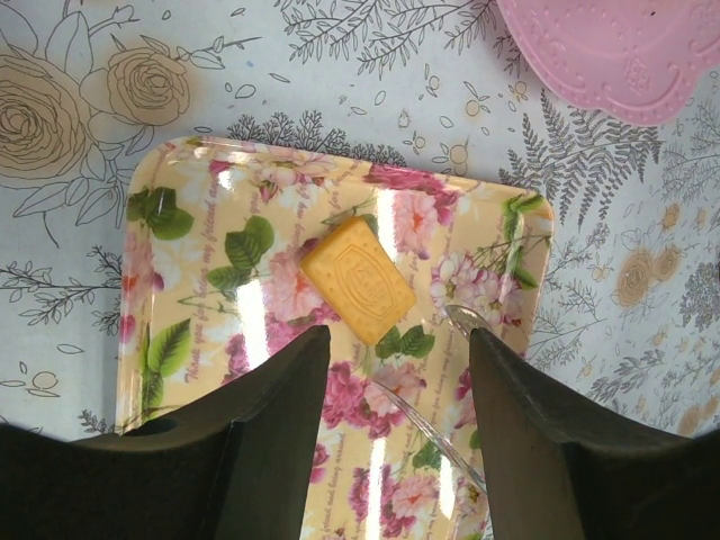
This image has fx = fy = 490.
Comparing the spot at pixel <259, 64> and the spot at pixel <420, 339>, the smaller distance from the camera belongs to the spot at pixel <259, 64>.
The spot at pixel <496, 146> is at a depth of 0.25 m.
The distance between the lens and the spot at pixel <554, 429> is 0.07 m.
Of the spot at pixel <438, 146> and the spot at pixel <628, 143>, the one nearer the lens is the spot at pixel <438, 146>.
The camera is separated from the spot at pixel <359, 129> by 0.22 m.
